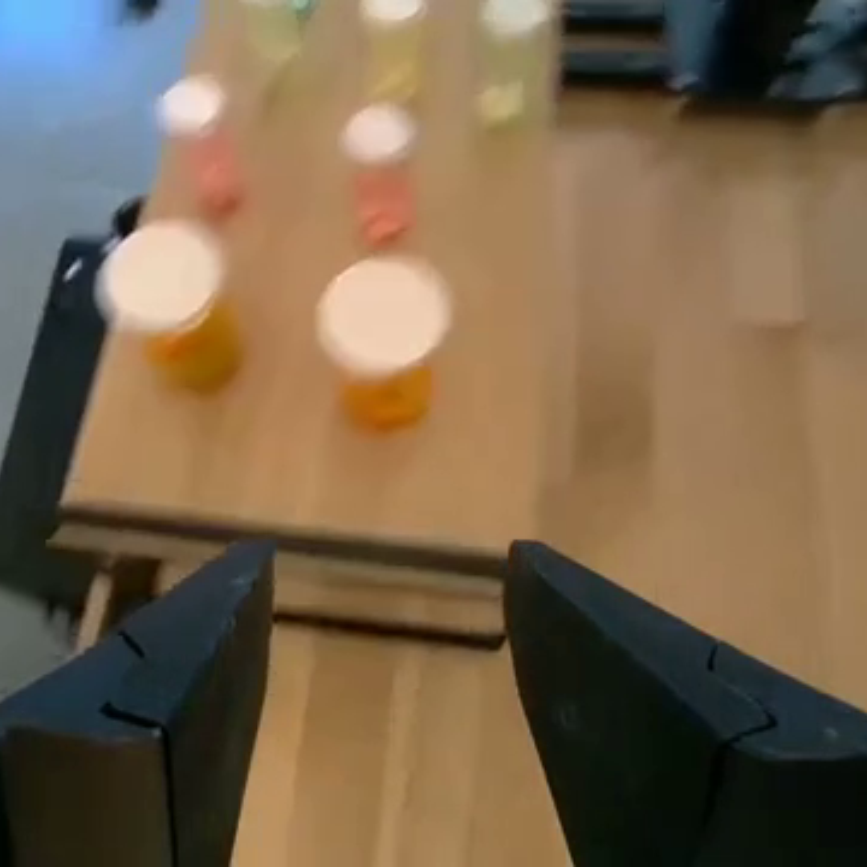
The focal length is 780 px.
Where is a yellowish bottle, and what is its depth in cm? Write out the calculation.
Position in the image: (162, 268)
Edges: (150, 226), (183, 386)
Size in the image = sqrt((183 - 150)**2 + (386 - 226)**2) = 163 px
Real size ~ 6.9 cm
Depth = focal length * real size / size in the image = 780 * 6.9 / 163 = 33.0 cm
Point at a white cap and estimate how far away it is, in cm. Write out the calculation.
Position in the image: (381, 314)
Edges: (319, 317), (449, 317)
Size in the image = 449 - 319 = 130 px
Real size ~ 4.8 cm
Depth = focal length * real size / size in the image = 780 * 4.8 / 130 = 28.8 cm
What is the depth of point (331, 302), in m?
0.29
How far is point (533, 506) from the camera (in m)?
0.32
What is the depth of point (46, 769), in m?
0.04
